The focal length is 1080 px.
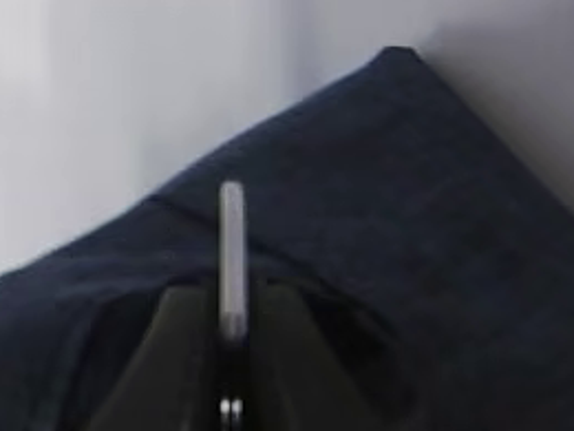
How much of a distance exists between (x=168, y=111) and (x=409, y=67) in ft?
0.359

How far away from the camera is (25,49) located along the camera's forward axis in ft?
1.315

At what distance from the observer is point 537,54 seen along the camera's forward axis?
21.9cm

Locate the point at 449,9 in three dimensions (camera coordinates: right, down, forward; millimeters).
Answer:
(35, -45, 234)

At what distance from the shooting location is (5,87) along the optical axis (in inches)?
16.69

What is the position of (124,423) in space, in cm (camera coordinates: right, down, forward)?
(-1.3, 1.7, 8.9)

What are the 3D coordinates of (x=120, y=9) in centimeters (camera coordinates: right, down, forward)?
(-5.3, -6.5, 33.9)

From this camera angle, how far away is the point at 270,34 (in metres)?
0.283

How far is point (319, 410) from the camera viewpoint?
0.091 metres

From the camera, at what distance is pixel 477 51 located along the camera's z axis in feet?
0.758

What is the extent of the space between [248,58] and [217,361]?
0.197m

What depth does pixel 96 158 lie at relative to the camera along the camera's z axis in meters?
0.378

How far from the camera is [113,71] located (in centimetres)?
35.2

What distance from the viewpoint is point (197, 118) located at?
320 millimetres
